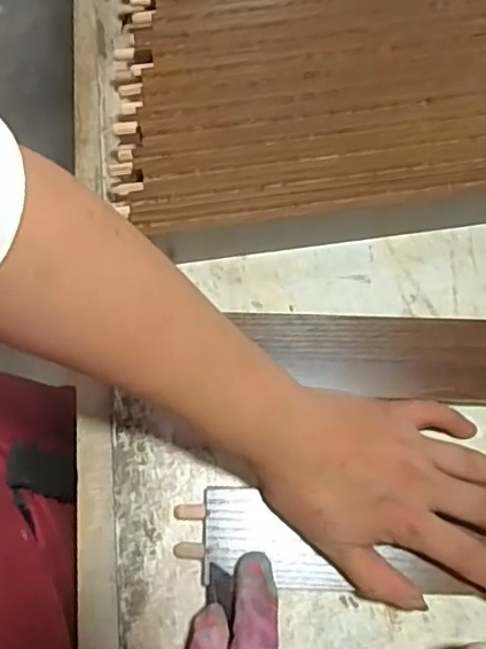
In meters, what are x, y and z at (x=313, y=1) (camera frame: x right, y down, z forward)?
(0.047, -0.223, 0.436)

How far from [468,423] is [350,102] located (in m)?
0.210

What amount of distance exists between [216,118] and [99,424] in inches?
8.07

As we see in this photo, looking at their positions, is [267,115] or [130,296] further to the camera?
[267,115]

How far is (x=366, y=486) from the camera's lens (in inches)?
13.62

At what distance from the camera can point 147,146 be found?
396 mm

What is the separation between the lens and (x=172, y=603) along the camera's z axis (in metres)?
0.367

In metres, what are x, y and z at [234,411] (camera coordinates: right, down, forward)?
(-0.005, 0.040, 0.313)

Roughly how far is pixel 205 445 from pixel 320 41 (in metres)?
0.273

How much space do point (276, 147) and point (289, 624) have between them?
0.899 feet

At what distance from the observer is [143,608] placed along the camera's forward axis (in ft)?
1.199

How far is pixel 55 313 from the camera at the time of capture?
0.816ft

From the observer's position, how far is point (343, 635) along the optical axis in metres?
0.366

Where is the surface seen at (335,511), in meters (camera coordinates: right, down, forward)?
(0.045, 0.093, 0.341)

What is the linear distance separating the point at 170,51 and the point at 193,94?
1.55 inches

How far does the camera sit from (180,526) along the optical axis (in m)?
0.379

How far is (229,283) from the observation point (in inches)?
16.73

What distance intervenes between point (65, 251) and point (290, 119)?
21.7 centimetres

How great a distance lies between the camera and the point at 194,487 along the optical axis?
15.14 inches
